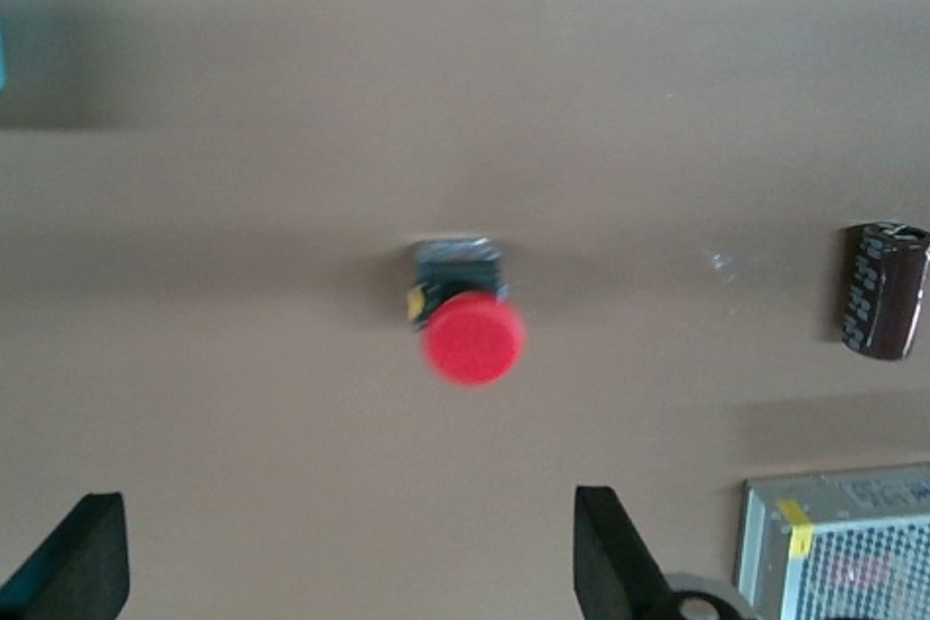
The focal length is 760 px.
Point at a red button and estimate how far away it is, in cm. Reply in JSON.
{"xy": [477, 334], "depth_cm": 29.0}
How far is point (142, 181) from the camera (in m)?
0.340
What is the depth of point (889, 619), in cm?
40.5
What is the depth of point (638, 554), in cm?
12.2
